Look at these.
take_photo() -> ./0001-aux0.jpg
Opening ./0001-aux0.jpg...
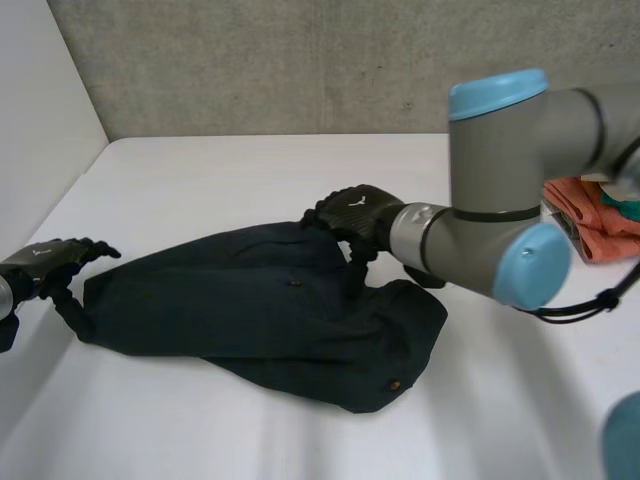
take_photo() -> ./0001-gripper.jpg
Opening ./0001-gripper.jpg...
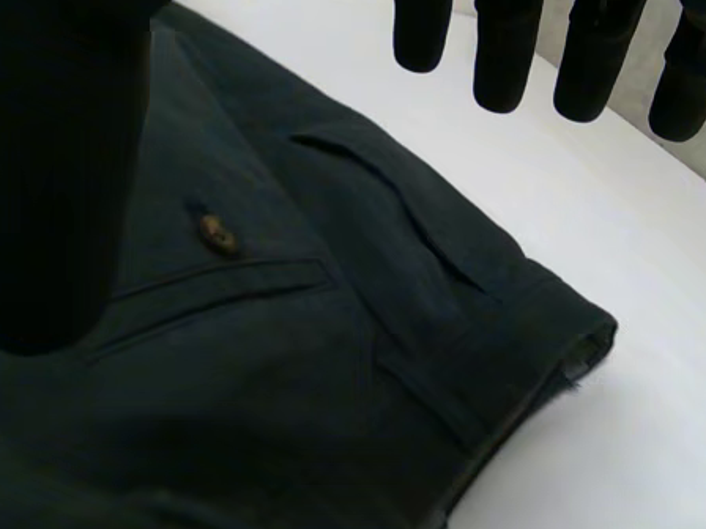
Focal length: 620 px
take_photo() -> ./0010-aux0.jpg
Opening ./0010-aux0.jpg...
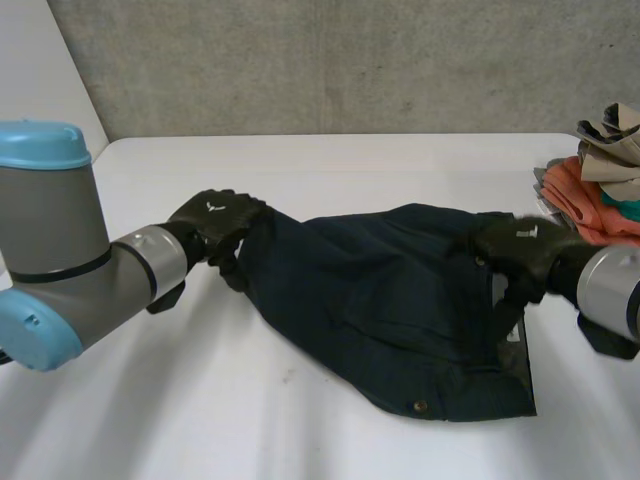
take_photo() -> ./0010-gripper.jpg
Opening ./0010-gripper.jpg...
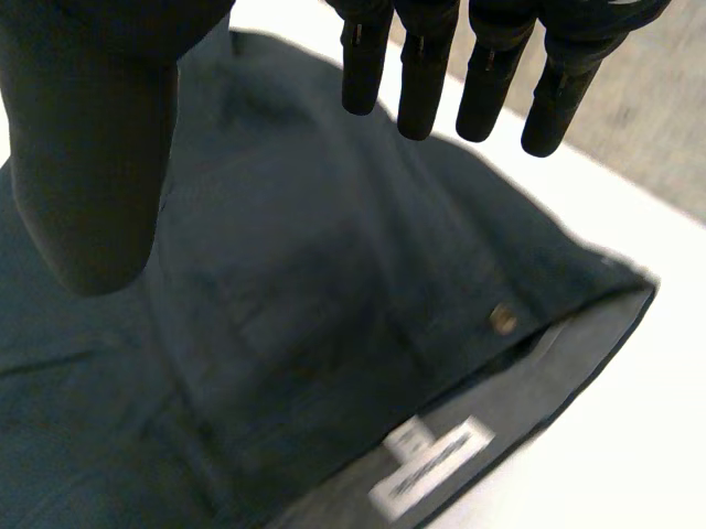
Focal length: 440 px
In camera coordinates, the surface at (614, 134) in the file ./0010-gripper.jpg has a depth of 0.60 metres.
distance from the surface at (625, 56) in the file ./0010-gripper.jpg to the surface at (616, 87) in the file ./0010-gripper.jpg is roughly 0.04 metres
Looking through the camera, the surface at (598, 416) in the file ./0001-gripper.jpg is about 0.28 metres away.
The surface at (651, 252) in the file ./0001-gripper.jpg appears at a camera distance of 0.44 metres.
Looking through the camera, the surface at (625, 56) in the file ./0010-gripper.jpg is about 0.56 metres away.
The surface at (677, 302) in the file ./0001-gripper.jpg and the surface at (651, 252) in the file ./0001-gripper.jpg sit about 0.06 metres from each other.
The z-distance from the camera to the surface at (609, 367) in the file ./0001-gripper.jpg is 0.32 metres.
